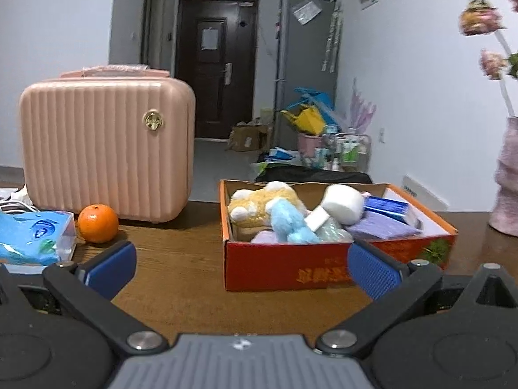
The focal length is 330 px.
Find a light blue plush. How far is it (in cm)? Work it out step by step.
Position in the image: (290, 228)
Edge pixels: (277, 236), (303, 217)
Apparent span = √((303 − 277)² + (236 − 217)²) = 32 px
Real span ≈ 3.7 cm
Distance from the camera = focal length × real span / apparent span = 330 × 3.7 / 32 = 38.2 cm
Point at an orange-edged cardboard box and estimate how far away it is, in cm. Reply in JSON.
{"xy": [253, 266], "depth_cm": 36.7}
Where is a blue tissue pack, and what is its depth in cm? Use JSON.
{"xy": [26, 242], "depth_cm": 34.0}
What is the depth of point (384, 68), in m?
1.819
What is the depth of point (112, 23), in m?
2.442
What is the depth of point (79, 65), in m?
2.473
